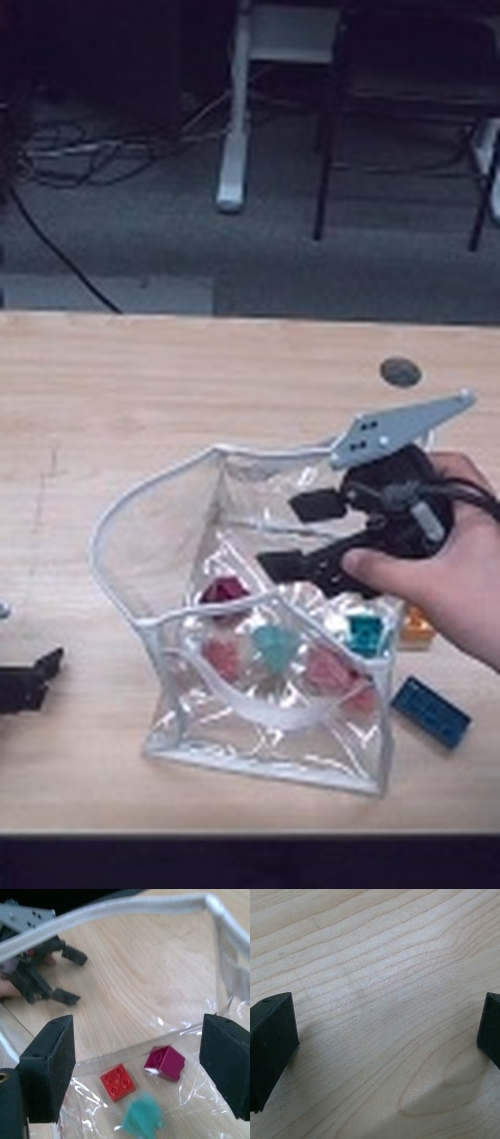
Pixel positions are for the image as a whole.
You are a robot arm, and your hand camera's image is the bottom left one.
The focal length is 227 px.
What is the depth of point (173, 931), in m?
0.404
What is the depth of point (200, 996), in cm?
32.7
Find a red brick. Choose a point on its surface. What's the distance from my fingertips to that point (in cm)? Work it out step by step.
Where the fingertips would meet: pixel (136, 1027), depth ≈ 11.2 cm
Red brick: pixel (117, 1081), depth ≈ 26.4 cm
Forward = object depth − fingertip depth = 26.4 − 11.2 = 15.2 cm
Right of the fingertips ≈ -1.0 cm
Down from the fingertips ≈ 7.2 cm
Straight-line distance = √(forward² + right² + down²) = √(15.2² + (-1.0)² + 7.2²) = 16.8 cm
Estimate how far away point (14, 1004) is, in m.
0.369
